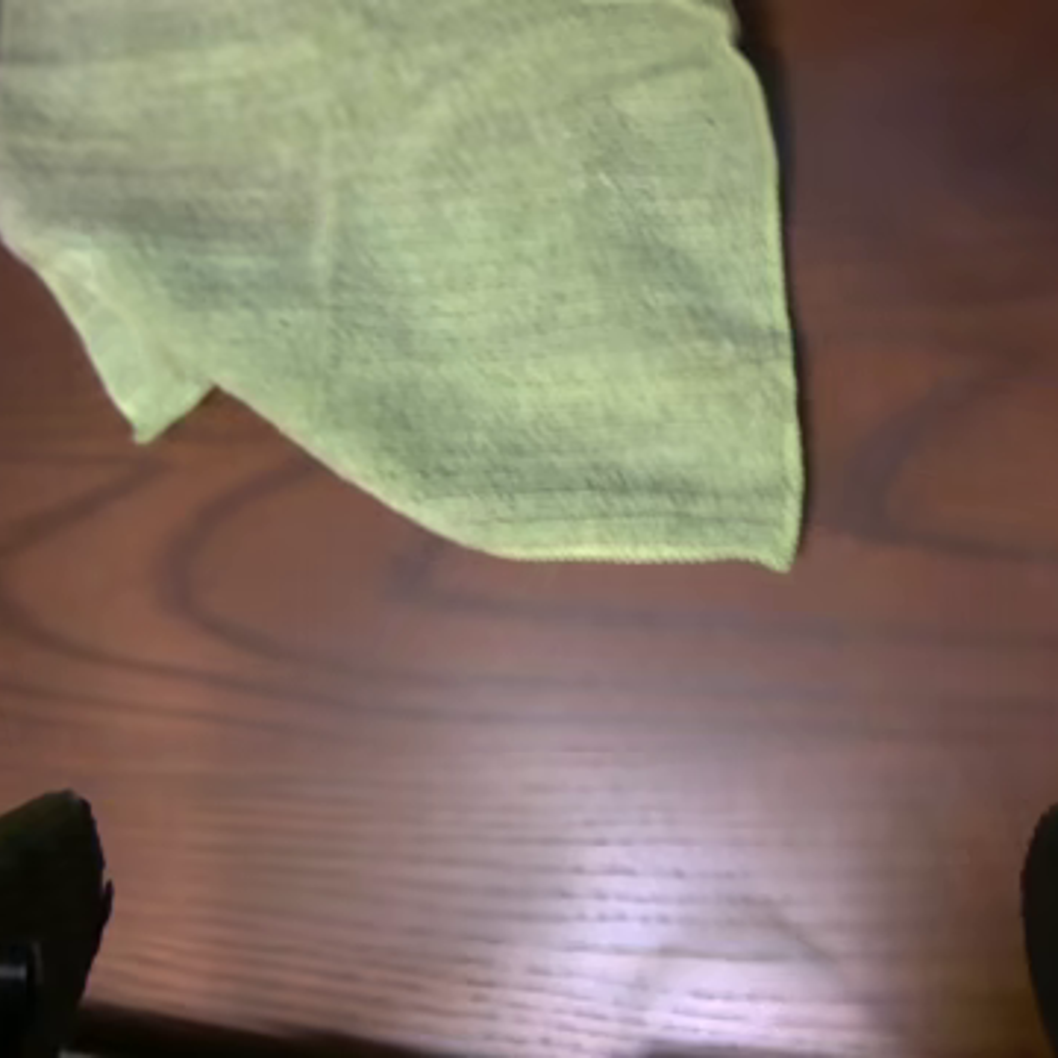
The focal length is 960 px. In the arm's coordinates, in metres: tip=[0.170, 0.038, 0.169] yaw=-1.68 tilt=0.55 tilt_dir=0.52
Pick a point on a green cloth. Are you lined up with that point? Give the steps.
Green cloth: at (395, 216)
Where the gripper would land: (781, 654)
Error right in the image ≈ -0.124 m
Error up in the image ≈ 0.137 m
Image right, in the arm's axes = (cos(yaw), sin(yaw)) = (cos(-1.68), sin(-1.68)) = (-0.109, -0.994)
Image up, in the arm's axes = (-sin(yaw), cos(yaw)) = (0.994, -0.109)
Move = error right · image right + error up · image up = -0.124 · (-0.109, -0.994) + 0.137 · (0.994, -0.109) = (0.150, 0.108) m
New position = tip + move = (0.170, 0.038) + (0.150, 0.108) = (0.320, 0.146) m
Distance to move = √(0.150² + 0.108²) = 0.185 m
Lined up (within 0.02 m)? 0.185 ≥ 0.02, so no
